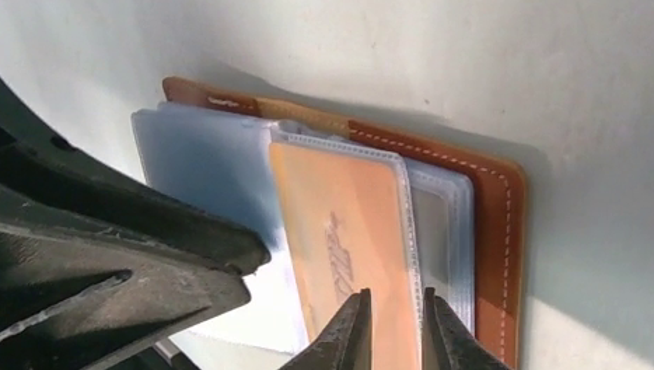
1. Tell me: point 346,205 or point 227,332, which is nearer the camera?
point 346,205
2. What is the distance between the camera and point 520,16? A rough figure will do.
around 12 cm
3. Which one's nearer, point 594,185 or point 81,243?
point 594,185
4. Let me know the depth of point 635,160. A rough figure will do.
around 11 cm
5. In three-dimensional space, how far apart are point 635,160 and point 81,243? A rough figure will do.
around 15 cm
